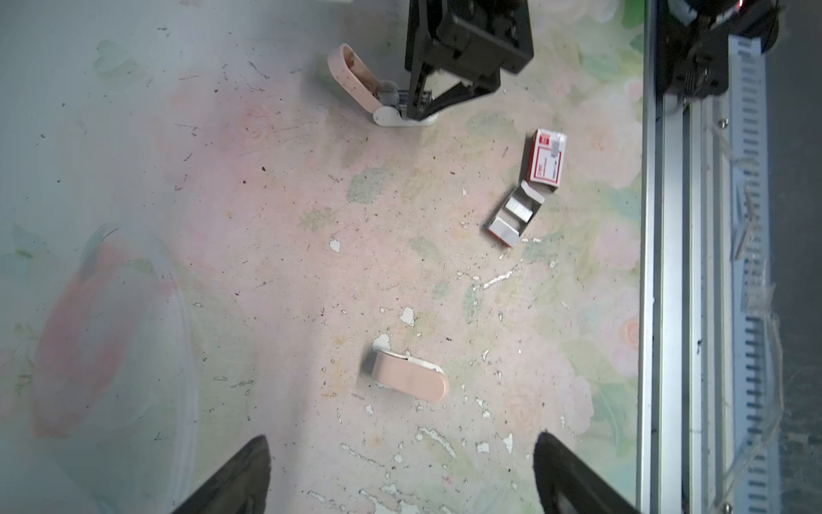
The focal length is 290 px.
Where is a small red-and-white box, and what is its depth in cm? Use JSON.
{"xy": [549, 141], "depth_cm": 29.0}
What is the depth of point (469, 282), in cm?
28.2
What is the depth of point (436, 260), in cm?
28.3
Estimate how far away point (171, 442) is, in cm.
25.1
